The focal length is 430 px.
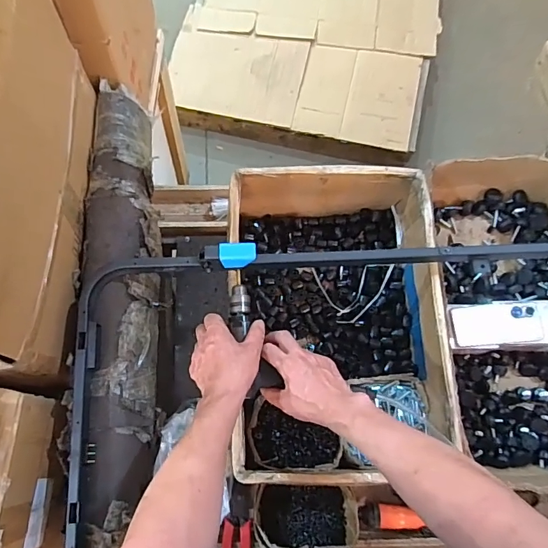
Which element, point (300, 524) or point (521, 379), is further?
point (521, 379)

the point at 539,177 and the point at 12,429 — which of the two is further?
the point at 539,177

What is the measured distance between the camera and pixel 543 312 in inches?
33.29

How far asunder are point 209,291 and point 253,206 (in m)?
0.194

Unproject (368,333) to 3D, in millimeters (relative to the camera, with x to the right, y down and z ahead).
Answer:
(176, 121, 834)

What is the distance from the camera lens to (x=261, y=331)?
63.2 centimetres

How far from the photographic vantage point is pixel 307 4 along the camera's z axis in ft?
6.446

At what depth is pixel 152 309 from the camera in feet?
2.271

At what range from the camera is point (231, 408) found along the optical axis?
53.0 cm

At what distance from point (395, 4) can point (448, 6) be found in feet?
1.632

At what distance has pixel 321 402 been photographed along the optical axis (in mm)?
561

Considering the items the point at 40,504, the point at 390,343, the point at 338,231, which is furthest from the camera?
the point at 338,231

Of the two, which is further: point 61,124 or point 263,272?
point 263,272

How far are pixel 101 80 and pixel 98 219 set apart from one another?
0.909ft

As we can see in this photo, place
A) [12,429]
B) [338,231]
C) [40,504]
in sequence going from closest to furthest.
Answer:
[12,429], [40,504], [338,231]

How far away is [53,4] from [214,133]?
1204 mm

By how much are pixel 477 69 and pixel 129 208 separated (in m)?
1.776

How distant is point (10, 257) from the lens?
49.4 cm

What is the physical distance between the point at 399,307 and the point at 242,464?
42.8 cm

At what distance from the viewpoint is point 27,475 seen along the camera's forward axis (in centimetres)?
54.9

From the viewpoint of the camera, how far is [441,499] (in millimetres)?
434

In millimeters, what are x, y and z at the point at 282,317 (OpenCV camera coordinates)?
(12, 93, 852)

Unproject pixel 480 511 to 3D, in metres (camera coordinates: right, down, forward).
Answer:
(0.198, 0.232, 0.407)
